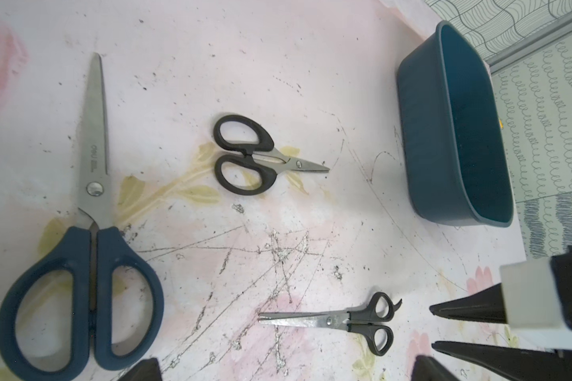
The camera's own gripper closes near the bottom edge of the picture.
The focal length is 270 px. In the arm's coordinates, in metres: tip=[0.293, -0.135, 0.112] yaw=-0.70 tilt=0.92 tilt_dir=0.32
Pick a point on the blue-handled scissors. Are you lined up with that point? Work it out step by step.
Blue-handled scissors: at (88, 255)
Going straight down, the gripper lands at: (202, 343)
Offset right in the image ≈ -0.066 m
Offset up in the image ≈ 0.045 m
Image right, in the arm's axes = (cos(yaw), sin(yaw)) = (cos(-0.70), sin(-0.70)) = (0.765, -0.644)
Image up, in the arm's axes = (-sin(yaw), cos(yaw)) = (0.644, 0.765)
Move = offset right · image right + offset up · image up = -0.066 · (0.765, -0.644) + 0.045 · (0.644, 0.765) = (-0.022, 0.077) m
Target = tip + move = (0.293, -0.135) + (-0.022, 0.077) = (0.271, -0.058) m
Distance to move = √((-0.022)² + 0.077²) = 0.080 m
Lined up (within 0.02 m)? 0.080 ≥ 0.02, so no
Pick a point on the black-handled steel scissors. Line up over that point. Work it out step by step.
Black-handled steel scissors: at (268, 169)
Going straight down, the gripper lands at: (202, 343)
Offset right in the image ≈ 0.041 m
Offset up in the image ≈ 0.121 m
Image right, in the arm's axes = (cos(yaw), sin(yaw)) = (cos(-0.70), sin(-0.70)) = (0.765, -0.644)
Image up, in the arm's axes = (-sin(yaw), cos(yaw)) = (0.644, 0.765)
Move = offset right · image right + offset up · image up = 0.041 · (0.765, -0.644) + 0.121 · (0.644, 0.765) = (0.109, 0.066) m
Target = tip + move = (0.293, -0.135) + (0.109, 0.066) = (0.402, -0.069) m
Distance to move = √(0.109² + 0.066²) = 0.127 m
Already lined up (within 0.02 m)? 0.127 ≥ 0.02, so no
